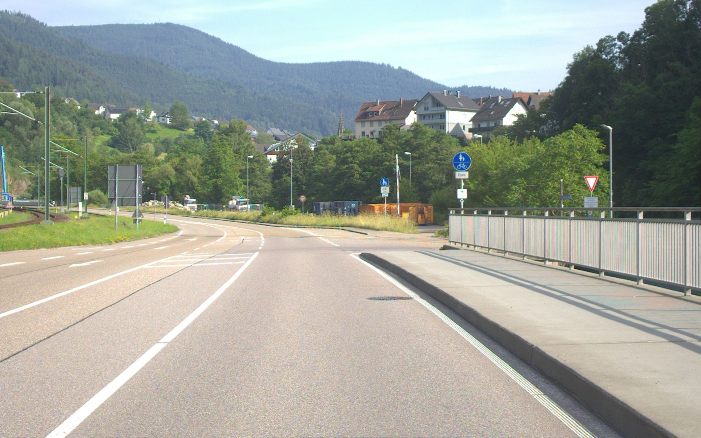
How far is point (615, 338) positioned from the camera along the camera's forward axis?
480 inches

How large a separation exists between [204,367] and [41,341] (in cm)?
299

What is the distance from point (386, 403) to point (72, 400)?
241cm

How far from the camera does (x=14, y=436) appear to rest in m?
8.12

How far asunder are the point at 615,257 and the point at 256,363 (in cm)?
1093

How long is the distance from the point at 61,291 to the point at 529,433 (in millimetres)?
14688

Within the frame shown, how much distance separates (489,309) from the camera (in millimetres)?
15948

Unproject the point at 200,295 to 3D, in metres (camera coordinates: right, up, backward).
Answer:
(-2.47, -1.35, -20.97)

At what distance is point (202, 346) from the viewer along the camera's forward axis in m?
13.4

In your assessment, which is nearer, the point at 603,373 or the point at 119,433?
the point at 119,433

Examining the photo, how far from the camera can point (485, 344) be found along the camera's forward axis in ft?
44.6

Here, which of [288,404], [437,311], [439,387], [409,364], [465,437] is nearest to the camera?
[465,437]

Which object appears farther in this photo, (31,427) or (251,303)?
(251,303)

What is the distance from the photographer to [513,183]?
248 ft

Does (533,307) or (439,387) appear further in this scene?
(533,307)

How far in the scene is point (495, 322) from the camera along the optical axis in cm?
1460

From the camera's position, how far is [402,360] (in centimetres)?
1228

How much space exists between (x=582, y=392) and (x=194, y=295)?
40.0 feet

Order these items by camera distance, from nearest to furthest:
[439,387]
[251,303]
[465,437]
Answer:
[465,437] < [439,387] < [251,303]

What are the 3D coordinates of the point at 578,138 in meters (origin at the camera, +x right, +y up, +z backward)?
(13.73, 4.48, -74.61)

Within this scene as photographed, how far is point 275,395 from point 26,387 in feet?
6.89

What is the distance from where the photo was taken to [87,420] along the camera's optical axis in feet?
28.7

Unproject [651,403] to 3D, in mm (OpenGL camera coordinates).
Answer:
(2032, -1254, -8371)
